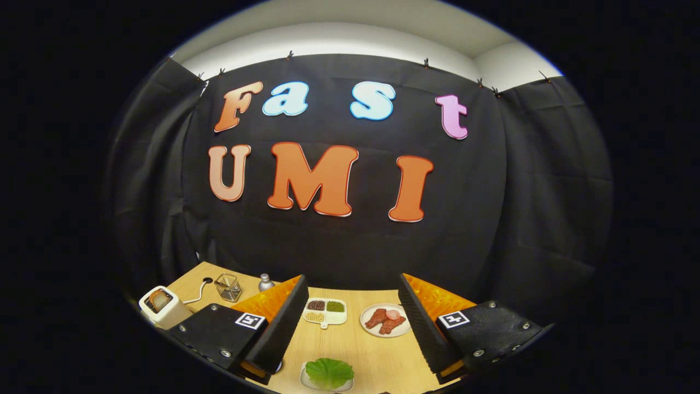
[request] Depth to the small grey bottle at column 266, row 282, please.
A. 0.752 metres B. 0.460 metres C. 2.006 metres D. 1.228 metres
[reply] B
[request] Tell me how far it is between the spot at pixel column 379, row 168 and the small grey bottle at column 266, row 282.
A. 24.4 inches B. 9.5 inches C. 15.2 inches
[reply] A
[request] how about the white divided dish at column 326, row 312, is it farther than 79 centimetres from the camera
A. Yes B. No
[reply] B
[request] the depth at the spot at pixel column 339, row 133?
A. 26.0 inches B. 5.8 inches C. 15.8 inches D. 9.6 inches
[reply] A
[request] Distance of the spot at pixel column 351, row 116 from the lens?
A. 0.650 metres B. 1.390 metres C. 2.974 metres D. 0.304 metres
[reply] A
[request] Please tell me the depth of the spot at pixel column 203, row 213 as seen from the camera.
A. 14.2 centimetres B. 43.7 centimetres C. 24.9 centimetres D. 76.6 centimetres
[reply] D
